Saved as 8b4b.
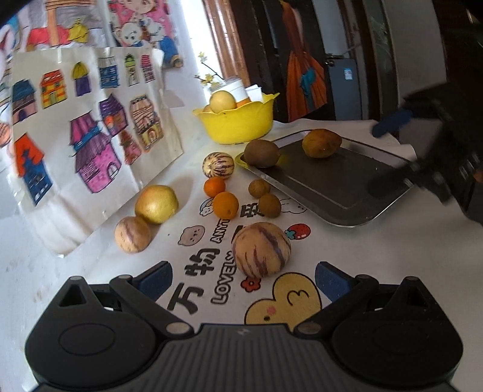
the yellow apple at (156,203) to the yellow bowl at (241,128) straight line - 28 centimeters
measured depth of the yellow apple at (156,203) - 28 centimeters
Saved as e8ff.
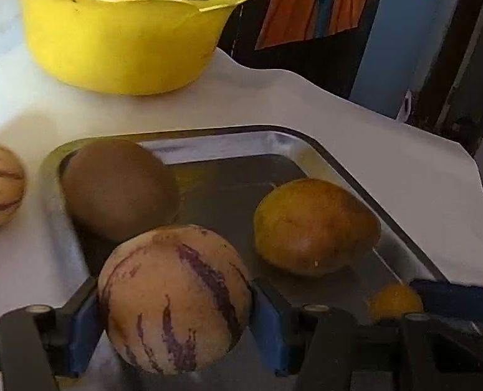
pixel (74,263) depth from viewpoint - 21 centimeters
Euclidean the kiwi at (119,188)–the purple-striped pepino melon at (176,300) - 11 centimeters
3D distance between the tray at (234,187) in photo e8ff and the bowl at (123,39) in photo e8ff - 13 centimeters
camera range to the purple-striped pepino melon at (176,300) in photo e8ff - 12 centimeters
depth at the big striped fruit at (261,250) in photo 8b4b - 17 centimeters
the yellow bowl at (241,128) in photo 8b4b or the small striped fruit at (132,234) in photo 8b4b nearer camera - the small striped fruit
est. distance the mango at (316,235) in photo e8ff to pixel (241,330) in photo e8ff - 10 centimeters
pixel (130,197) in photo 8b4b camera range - 32 centimeters
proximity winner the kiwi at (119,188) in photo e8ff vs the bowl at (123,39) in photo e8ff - the kiwi
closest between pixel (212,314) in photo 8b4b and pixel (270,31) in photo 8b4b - pixel (212,314) in photo 8b4b
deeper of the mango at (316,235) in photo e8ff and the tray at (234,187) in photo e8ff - the tray
